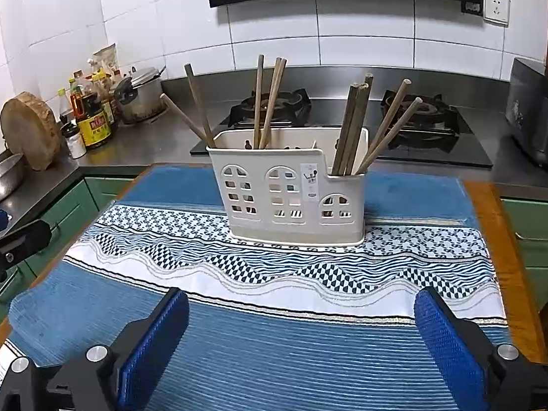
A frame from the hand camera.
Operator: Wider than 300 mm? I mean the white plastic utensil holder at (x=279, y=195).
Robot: no
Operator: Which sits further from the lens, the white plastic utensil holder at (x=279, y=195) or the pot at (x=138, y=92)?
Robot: pot
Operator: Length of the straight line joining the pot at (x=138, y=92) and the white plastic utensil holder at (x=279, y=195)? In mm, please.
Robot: 938
